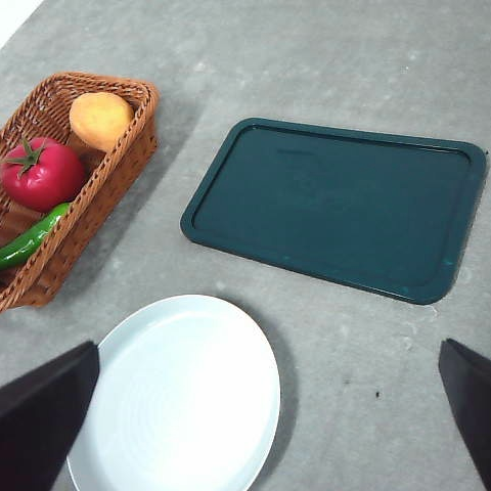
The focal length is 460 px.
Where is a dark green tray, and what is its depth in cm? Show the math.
Location: (355, 209)
Endpoints: (213, 163), (467, 230)
Apparent span = √((467 - 213)² + (230 - 163)²) = 263 px
Actual span ≈ 26.6 cm
Depth = focal length × actual span / apparent span = 460 × 26.6 / 263 = 46.5 cm
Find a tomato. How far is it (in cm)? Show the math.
Location: (41, 173)
Endpoints: (16, 200), (68, 147)
Apparent span = √((68 - 16)² + (200 - 147)²) = 74 px
Actual span ≈ 7.8 cm
Depth = focal length × actual span / apparent span = 460 × 7.8 / 74 = 48.5 cm
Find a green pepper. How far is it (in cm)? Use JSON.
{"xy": [13, 255], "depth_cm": 47.9}
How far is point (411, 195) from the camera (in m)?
0.414
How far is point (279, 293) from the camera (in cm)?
41.0
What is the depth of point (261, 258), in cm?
42.5
